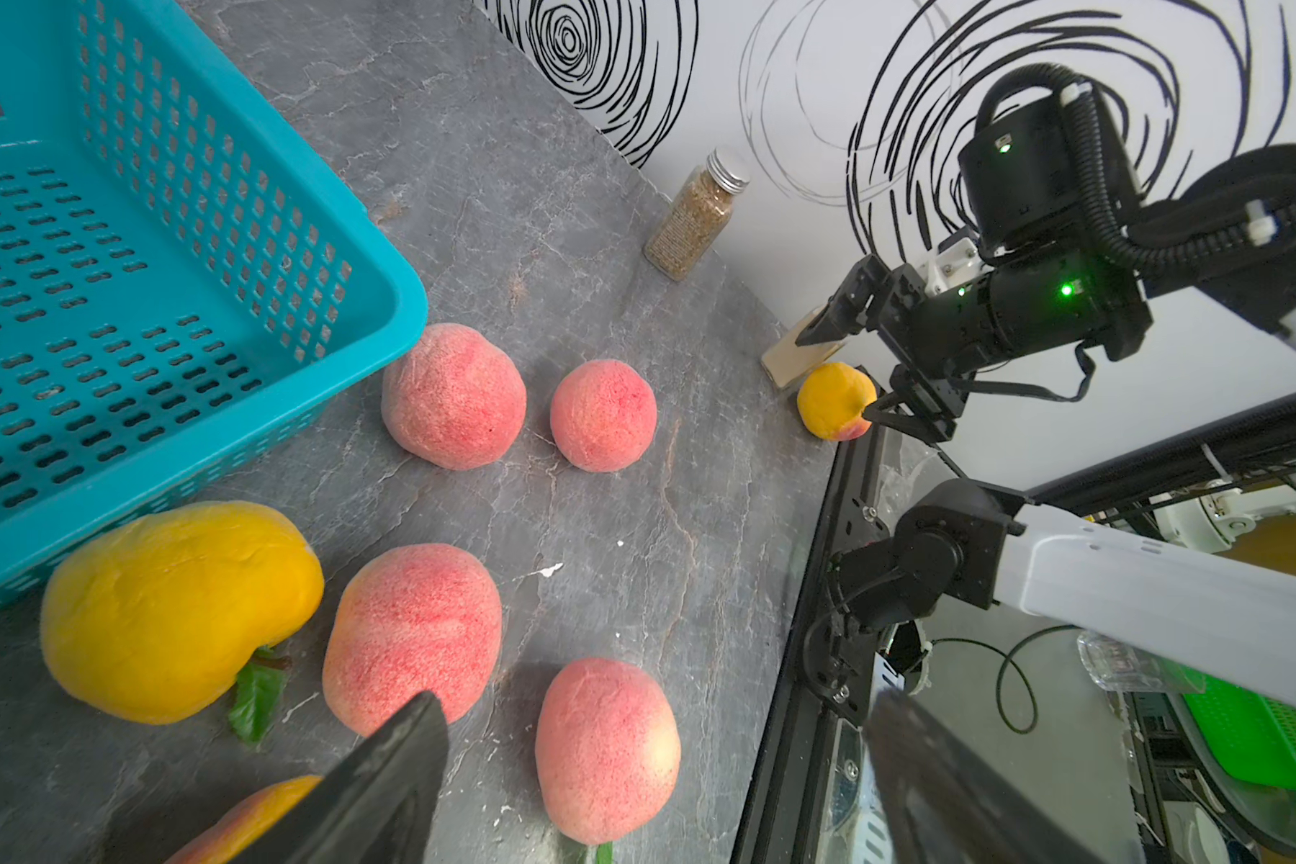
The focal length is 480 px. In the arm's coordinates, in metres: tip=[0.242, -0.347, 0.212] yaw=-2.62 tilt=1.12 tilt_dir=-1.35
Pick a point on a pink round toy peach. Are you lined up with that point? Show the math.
Pink round toy peach: pixel (605, 400)
Going straight down, the gripper lands at: (442, 742)
Error right in the image ≈ 0.046 m
Error up in the image ≈ 0.172 m
Image right, in the arm's axes = (cos(yaw), sin(yaw)) = (cos(-2.62), sin(-2.62)) = (-0.867, -0.498)
Image up, in the arm's axes = (-sin(yaw), cos(yaw)) = (0.498, -0.867)
Move = error right × image right + error up × image up = 0.046 × (-0.867, -0.498) + 0.172 × (0.498, -0.867) = (0.046, -0.172) m
Target = tip + move = (0.242, -0.347) + (0.046, -0.172) = (0.288, -0.519) m
Distance to move = √(0.046² + (-0.172)²) = 0.178 m
Lined up (within 0.02 m)? 0.178 ≥ 0.02, so no
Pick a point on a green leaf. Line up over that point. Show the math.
Green leaf: pixel (264, 673)
Going straight down, the gripper lands at: (442, 742)
Error right in the image ≈ -0.081 m
Error up in the image ≈ 0.021 m
Image right, in the arm's axes = (cos(yaw), sin(yaw)) = (cos(-2.62), sin(-2.62)) = (-0.867, -0.498)
Image up, in the arm's axes = (-sin(yaw), cos(yaw)) = (0.498, -0.867)
Move = error right × image right + error up × image up = -0.081 × (-0.867, -0.498) + 0.021 × (0.498, -0.867) = (0.081, 0.022) m
Target = tip + move = (0.242, -0.347) + (0.081, 0.022) = (0.323, -0.325) m
Distance to move = √(0.081² + 0.022²) = 0.084 m
Already lined up (within 0.02 m)? 0.084 ≥ 0.02, so no
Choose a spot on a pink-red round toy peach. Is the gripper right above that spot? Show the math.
Pink-red round toy peach: pixel (451, 388)
Going straight down, the gripper lands at: (442, 742)
Error right in the image ≈ -0.042 m
Error up in the image ≈ 0.148 m
Image right, in the arm's axes = (cos(yaw), sin(yaw)) = (cos(-2.62), sin(-2.62)) = (-0.867, -0.498)
Image up, in the arm's axes = (-sin(yaw), cos(yaw)) = (0.498, -0.867)
Move = error right × image right + error up × image up = -0.042 × (-0.867, -0.498) + 0.148 × (0.498, -0.867) = (0.110, -0.107) m
Target = tip + move = (0.242, -0.347) + (0.110, -0.107) = (0.352, -0.454) m
Distance to move = √(0.110² + (-0.107)²) = 0.153 m
Lined up (within 0.02 m)? 0.153 ≥ 0.02, so no
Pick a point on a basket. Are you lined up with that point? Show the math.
Basket: pixel (192, 289)
Going straight down, the gripper lands at: (442, 742)
Error right in the image ≈ -0.177 m
Error up in the image ≈ 0.198 m
Image right, in the arm's axes = (cos(yaw), sin(yaw)) = (cos(-2.62), sin(-2.62)) = (-0.867, -0.498)
Image up, in the arm's axes = (-sin(yaw), cos(yaw)) = (0.498, -0.867)
Move = error right × image right + error up × image up = -0.177 × (-0.867, -0.498) + 0.198 × (0.498, -0.867) = (0.252, -0.084) m
Target = tip + move = (0.242, -0.347) + (0.252, -0.084) = (0.494, -0.431) m
Distance to move = √(0.252² + (-0.084)²) = 0.266 m
Lined up (within 0.02 m)? 0.266 ≥ 0.02, so no
